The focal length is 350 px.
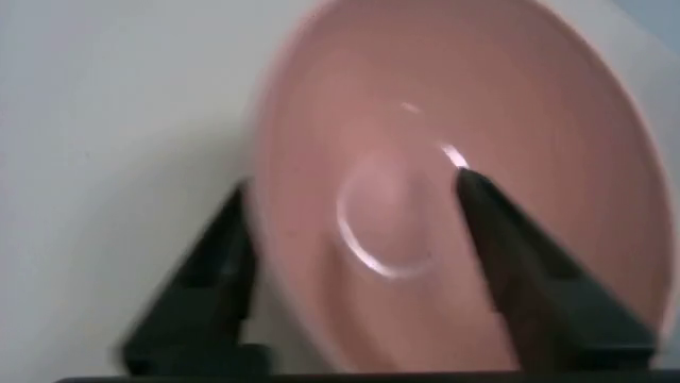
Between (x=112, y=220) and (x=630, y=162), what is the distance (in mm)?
217

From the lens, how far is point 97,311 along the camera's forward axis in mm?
120

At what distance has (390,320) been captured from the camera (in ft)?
0.502

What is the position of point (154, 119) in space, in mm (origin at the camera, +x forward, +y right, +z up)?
(159, -85, 35)

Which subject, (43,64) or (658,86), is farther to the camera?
(658,86)

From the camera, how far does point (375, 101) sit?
0.552ft

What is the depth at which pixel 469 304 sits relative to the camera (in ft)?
0.529

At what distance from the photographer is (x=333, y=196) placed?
0.163 m

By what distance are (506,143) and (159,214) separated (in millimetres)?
165

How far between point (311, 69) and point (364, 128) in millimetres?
41

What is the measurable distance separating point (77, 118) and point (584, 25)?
42.2 cm

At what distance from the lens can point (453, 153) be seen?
0.184 meters

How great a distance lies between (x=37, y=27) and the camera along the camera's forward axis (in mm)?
164

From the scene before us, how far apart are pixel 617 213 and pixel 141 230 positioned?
0.205m

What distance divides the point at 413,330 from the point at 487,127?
10.6 cm

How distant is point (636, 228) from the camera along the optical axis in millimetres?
150

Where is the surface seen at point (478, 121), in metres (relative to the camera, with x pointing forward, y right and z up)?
(0.177, 0.072, 0.038)

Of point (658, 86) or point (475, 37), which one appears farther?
point (658, 86)

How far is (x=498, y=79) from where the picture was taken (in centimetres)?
16.7

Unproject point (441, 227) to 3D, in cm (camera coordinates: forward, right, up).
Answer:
(17.3, 5.2, -1.6)

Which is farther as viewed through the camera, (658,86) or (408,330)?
(658,86)
